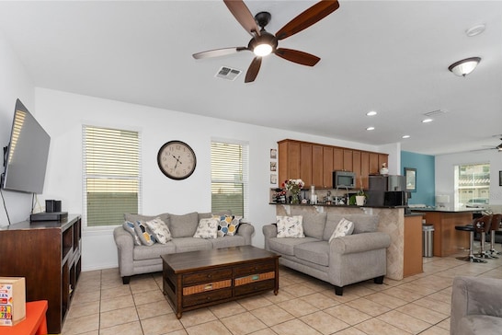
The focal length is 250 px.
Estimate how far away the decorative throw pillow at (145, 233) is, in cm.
360.9
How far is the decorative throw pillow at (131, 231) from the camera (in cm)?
359.6
